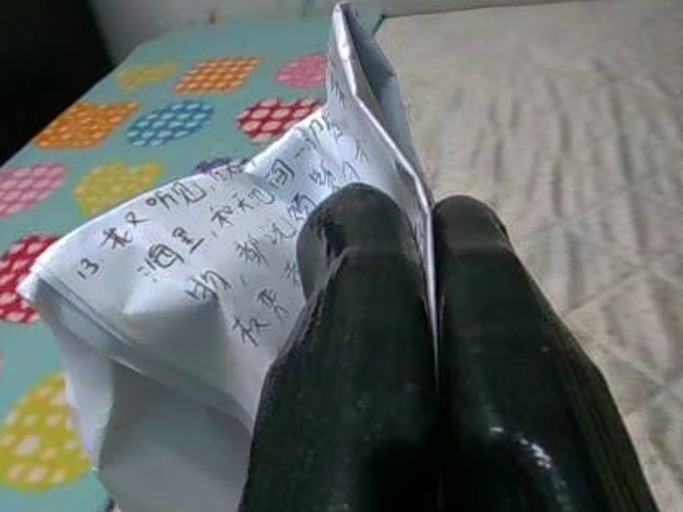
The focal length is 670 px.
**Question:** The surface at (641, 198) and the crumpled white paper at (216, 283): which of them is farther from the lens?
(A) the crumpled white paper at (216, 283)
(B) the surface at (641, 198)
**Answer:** B

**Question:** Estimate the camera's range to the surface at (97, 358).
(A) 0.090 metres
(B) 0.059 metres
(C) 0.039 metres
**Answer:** A

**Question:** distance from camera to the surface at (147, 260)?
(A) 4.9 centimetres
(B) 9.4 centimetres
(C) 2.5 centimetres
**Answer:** B

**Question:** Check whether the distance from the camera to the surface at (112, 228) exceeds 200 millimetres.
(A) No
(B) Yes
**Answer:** A

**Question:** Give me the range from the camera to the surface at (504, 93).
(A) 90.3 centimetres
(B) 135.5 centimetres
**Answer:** A

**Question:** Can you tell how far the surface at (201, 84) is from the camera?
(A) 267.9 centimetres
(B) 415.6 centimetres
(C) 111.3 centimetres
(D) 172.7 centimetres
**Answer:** C

